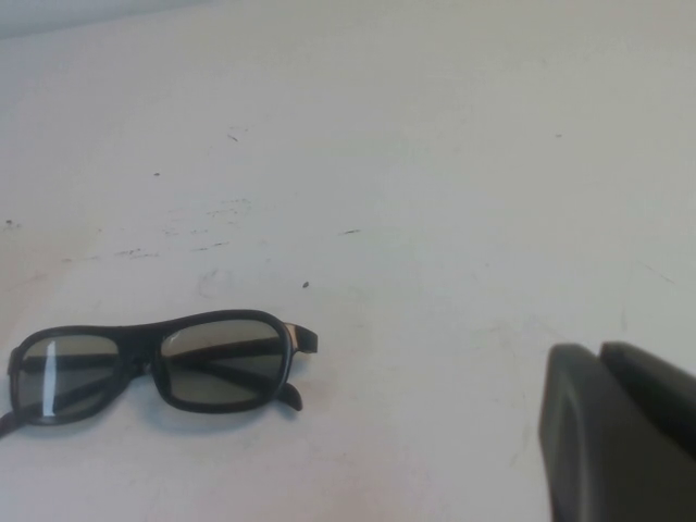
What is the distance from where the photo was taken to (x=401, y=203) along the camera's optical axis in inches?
16.28

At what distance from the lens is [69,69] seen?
655 mm

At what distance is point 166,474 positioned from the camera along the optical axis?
0.977 feet

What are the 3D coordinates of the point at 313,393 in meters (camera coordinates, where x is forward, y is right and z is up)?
(0.317, -0.015, -0.057)

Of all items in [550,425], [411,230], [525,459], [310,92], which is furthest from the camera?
[310,92]

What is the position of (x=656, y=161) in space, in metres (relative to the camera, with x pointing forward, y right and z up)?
(0.402, 0.187, 0.069)

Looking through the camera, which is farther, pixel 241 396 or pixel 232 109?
pixel 232 109

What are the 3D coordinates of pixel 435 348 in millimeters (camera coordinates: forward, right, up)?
(324, 44, -36)

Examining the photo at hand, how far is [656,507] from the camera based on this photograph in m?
0.067

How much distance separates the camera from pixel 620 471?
0.247ft

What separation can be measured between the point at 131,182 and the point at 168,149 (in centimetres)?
4.4

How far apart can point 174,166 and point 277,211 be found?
0.110 m

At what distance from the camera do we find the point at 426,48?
0.564 meters

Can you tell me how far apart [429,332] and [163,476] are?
0.467 ft

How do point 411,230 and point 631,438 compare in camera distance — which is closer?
point 631,438

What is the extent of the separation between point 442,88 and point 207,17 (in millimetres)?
306

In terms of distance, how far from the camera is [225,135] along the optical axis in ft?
1.681

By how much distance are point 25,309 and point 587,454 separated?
385 millimetres

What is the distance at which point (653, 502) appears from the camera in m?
0.068

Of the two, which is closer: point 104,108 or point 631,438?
point 631,438

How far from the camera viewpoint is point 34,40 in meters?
0.730

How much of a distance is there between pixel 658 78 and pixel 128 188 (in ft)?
1.262

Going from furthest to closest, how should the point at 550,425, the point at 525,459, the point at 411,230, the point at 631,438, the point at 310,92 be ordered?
the point at 310,92
the point at 411,230
the point at 525,459
the point at 550,425
the point at 631,438
